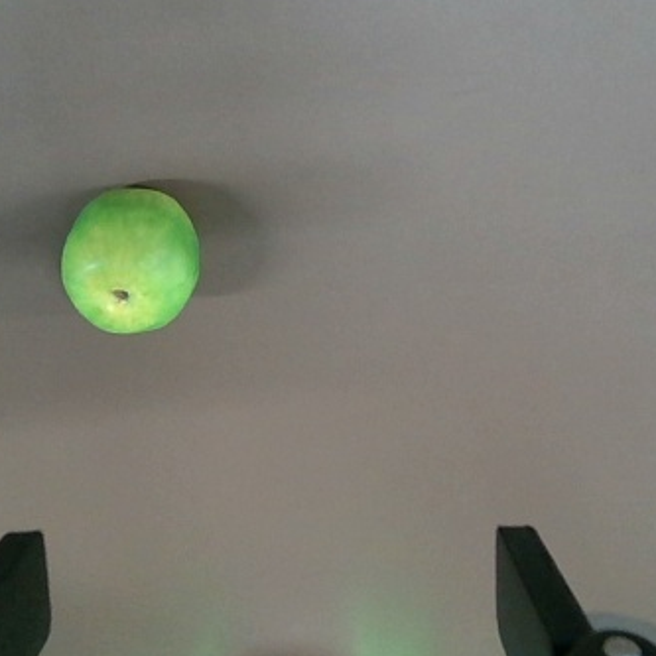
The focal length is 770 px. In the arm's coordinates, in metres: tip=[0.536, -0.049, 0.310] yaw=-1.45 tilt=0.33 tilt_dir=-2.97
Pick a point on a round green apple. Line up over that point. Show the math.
Round green apple: pixel (132, 251)
Where the gripper would land: (288, 137)
Error right in the image ≈ -0.084 m
Error up in the image ≈ -0.042 m
Image right, in the arm's axes = (cos(yaw), sin(yaw)) = (cos(-1.45), sin(-1.45)) = (0.121, -0.993)
Image up, in the arm's axes = (-sin(yaw), cos(yaw)) = (0.993, 0.121)
Move = error right · image right + error up · image up = -0.084 · (0.121, -0.993) + (-0.042) · (0.993, 0.121) = (-0.052, 0.078) m
New position = tip + move = (0.536, -0.049) + (-0.052, 0.078) = (0.484, 0.029) m
Distance to move = √((-0.052)² + 0.078²) = 0.094 m
Lined up already (within 0.02 m)? 0.094 ≥ 0.02, so no
